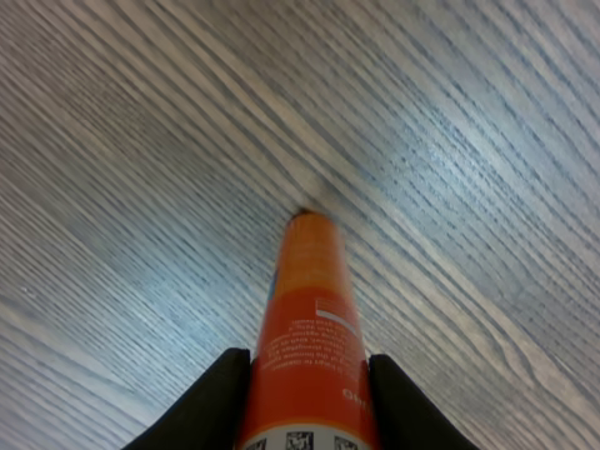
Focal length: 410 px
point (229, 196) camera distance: 17.9 cm.
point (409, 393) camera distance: 7.1 cm.
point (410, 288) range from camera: 18.5 cm.
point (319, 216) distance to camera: 17.6 cm.
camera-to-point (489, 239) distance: 17.6 cm.
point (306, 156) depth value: 17.2 cm.
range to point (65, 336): 20.5 cm.
